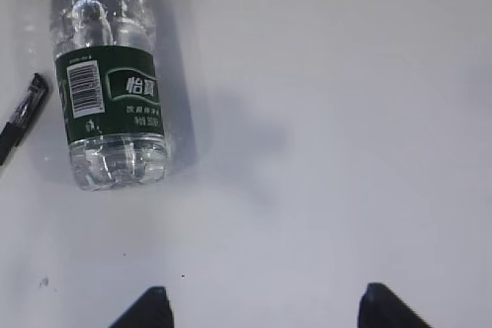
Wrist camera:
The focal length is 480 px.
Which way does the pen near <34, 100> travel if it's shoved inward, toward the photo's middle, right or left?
right
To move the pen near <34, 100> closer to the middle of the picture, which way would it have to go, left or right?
right
